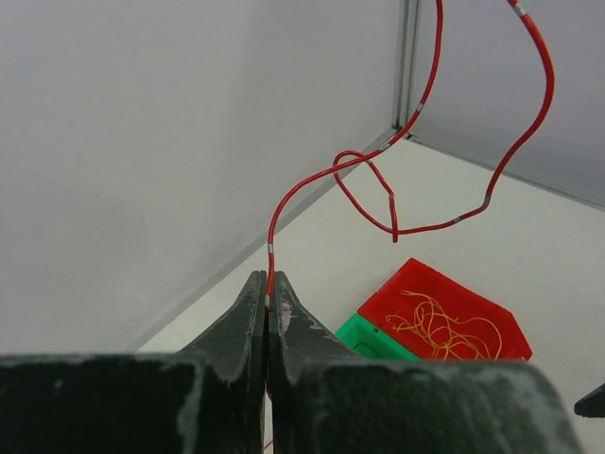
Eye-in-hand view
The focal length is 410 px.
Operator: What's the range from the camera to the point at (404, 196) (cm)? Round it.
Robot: 78cm
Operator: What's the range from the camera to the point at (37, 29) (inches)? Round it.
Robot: 14in
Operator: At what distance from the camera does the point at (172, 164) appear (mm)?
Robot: 531mm
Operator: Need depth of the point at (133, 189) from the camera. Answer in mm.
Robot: 503mm
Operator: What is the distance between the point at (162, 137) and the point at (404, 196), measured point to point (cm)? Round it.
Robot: 46cm
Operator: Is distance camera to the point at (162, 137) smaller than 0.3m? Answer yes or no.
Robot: no
